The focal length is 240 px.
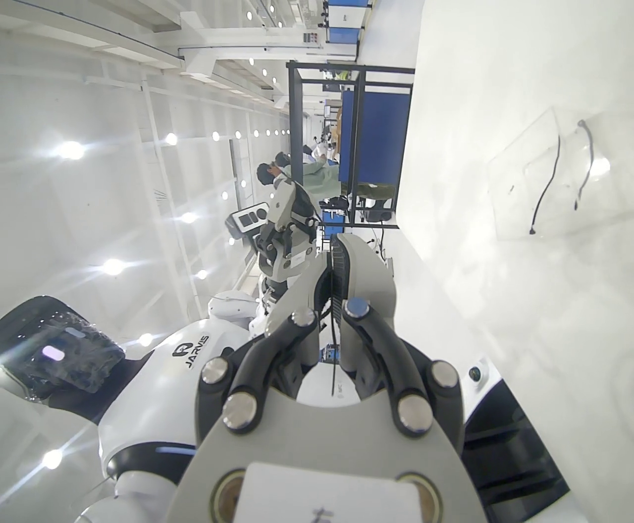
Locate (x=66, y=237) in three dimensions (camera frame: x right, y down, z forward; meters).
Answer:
(-3.083, -0.172, 2.588)

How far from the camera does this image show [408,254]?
242.4 cm

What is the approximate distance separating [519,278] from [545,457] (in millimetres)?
695

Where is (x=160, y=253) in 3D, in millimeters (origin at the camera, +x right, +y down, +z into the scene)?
(-2766, 34, 3915)

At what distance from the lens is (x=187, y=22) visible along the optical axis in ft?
12.273

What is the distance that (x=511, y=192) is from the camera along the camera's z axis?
10.78 inches

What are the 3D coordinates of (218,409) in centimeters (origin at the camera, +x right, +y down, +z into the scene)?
(-2.9, 4.3, 6.3)

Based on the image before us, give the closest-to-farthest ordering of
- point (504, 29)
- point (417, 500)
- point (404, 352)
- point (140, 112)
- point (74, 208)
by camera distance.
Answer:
point (417, 500) < point (404, 352) < point (504, 29) < point (74, 208) < point (140, 112)

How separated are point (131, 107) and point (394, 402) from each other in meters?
4.818

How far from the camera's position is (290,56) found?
477.0 centimetres

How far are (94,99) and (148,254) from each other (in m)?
2.227

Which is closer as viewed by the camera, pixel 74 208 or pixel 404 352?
pixel 404 352

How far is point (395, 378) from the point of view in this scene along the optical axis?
6.6 centimetres

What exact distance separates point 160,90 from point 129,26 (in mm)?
936

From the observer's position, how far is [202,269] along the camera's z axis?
4.917m

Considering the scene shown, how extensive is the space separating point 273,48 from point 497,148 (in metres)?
5.830

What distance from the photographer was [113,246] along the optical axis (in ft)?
10.315

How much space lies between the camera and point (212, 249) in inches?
205.93

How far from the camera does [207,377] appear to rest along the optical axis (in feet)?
0.230

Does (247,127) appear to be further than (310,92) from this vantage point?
Yes

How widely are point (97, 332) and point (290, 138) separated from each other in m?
1.201

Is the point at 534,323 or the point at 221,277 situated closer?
the point at 534,323

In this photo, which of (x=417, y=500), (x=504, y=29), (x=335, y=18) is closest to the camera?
(x=417, y=500)
